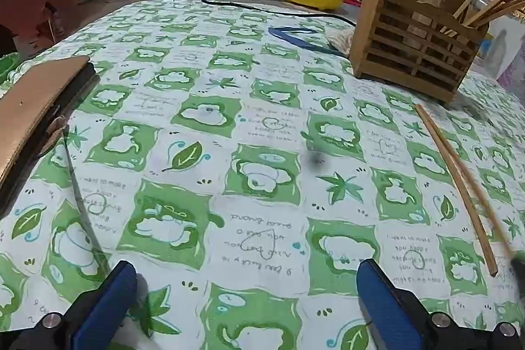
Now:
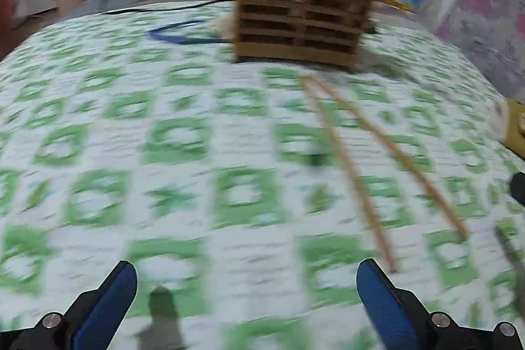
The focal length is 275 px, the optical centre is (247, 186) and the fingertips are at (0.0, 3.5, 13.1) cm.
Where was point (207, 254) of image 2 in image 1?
[377, 240]
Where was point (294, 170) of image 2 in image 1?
[428, 182]
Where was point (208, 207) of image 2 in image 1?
[374, 199]
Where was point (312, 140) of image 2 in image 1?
[435, 160]
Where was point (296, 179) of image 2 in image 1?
[431, 189]
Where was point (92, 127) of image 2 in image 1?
[239, 103]
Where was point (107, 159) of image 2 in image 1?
[268, 138]
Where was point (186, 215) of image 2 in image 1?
[357, 203]
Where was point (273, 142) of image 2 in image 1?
[409, 155]
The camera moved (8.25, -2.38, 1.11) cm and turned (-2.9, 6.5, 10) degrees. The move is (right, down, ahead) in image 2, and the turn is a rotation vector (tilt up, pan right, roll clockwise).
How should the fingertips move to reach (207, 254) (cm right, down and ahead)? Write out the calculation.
Match in image 1: (377, 240)
Lens distortion: too large to triangulate
Depth ≈ 13.8 cm
Right of the camera ≈ -2.1 cm
Down from the camera ≈ 3.6 cm
Offset = (right, down, depth) - fingertips = (-2.1, 3.6, 13.8) - (0.0, 3.5, 13.1) = (-2.1, 0.1, 0.7) cm
Is that point where the fingertips would close? maybe
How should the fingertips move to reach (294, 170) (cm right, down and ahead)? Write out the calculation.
Match in image 1: (428, 182)
Lens distortion: too large to triangulate
Depth ≈ 18.0 cm
Right of the camera = (x - centre x) * depth / focal length = (294 - 247) * 18.0 / 275 = 3.1 cm
Down from the camera = (y - centre y) * depth / focal length = (170 - 186) * 18.0 / 275 = -1.0 cm
Offset = (right, down, depth) - fingertips = (3.1, -1.0, 18.0) - (0.0, 3.5, 13.1) = (3.1, -4.5, 4.9) cm
Is that point where the fingertips would close? no
